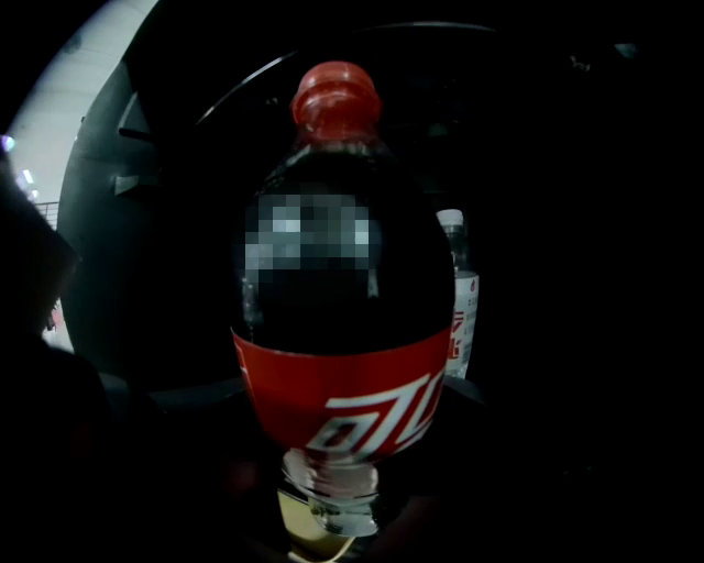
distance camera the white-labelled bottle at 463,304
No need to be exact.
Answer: about 0.16 metres
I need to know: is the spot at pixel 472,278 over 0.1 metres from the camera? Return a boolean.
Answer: true
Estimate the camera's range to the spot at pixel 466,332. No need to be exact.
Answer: about 0.16 metres
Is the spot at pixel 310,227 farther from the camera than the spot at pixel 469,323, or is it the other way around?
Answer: the spot at pixel 469,323
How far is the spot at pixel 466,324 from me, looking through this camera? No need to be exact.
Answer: about 0.16 metres
